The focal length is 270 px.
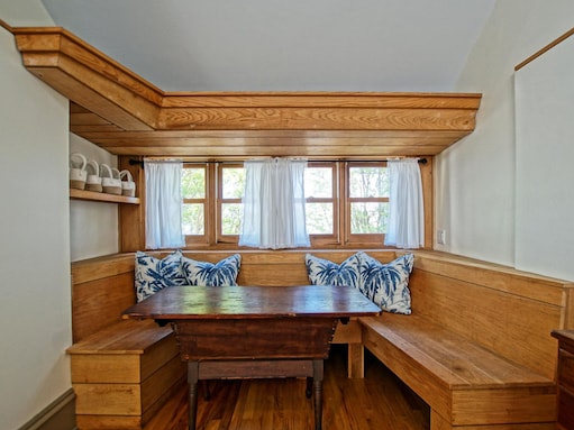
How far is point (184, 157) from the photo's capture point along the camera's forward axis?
104 inches

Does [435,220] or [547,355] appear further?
[435,220]

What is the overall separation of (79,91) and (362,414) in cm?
257

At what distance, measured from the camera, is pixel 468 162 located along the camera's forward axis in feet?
7.03

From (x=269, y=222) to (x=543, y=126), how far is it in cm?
201

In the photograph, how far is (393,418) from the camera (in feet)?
5.37

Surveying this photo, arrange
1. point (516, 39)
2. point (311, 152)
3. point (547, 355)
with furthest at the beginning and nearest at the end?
1. point (311, 152)
2. point (516, 39)
3. point (547, 355)

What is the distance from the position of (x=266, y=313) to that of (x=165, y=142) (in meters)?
1.67

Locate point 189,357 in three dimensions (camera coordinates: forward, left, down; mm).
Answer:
(1457, 540, 791)

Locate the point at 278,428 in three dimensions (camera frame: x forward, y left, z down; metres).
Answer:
(1.55, 0.05, 1.27)

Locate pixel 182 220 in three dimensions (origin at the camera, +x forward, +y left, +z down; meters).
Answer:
(2.70, 1.05, 0.06)

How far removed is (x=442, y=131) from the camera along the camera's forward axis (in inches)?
79.9

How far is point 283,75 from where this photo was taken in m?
2.16

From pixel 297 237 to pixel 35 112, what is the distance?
6.55 ft

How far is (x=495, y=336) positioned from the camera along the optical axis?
1545 millimetres

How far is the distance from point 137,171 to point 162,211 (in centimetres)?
50

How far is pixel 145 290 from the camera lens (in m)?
2.16

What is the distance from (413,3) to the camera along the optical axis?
5.99 ft

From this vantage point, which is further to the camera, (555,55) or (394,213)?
(394,213)

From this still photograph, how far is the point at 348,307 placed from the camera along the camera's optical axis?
145 centimetres

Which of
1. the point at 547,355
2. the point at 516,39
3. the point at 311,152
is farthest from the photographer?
the point at 311,152

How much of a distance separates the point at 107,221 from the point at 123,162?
613 millimetres
